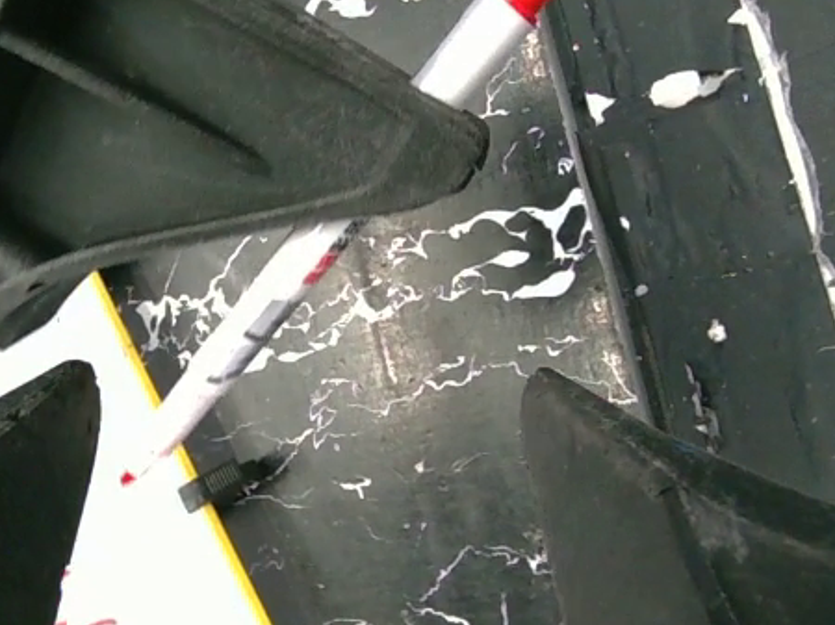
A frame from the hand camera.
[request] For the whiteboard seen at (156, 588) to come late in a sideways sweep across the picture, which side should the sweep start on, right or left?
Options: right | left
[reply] right
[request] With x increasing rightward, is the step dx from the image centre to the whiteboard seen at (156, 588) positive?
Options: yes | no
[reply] no
